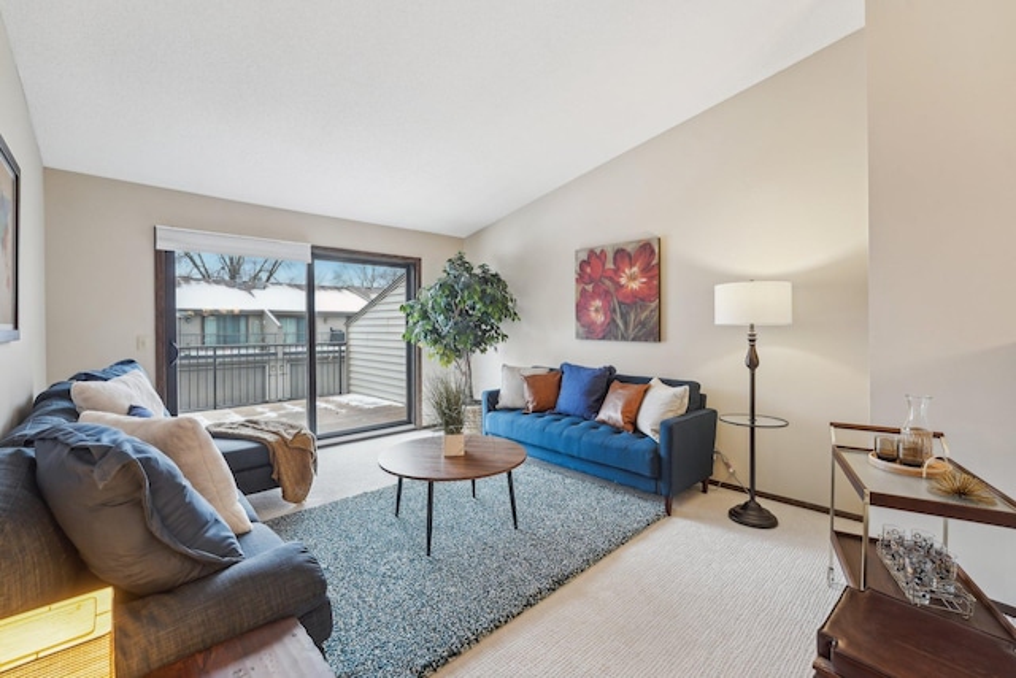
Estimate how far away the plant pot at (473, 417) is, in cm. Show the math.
Edge pixels: (473, 403), (472, 434)
Physical span ≈ 32.1 cm
Span in pixels = sqrt((473 - 472)^2 + (434 - 403)^2) = 31 px
Focal length ≈ 450 px
Distance from the camera = focal length * physical span / span in pixels = 450 * 32.1 / 31 = 466.0 cm
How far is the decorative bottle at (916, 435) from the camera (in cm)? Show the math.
Edge pixels: (916, 396), (916, 467)
Physical span ≈ 24.3 cm
Span in pixels = 467 - 396 = 71 px
Distance from the camera = focal length * physical span / span in pixels = 450 * 24.3 / 71 = 154.0 cm
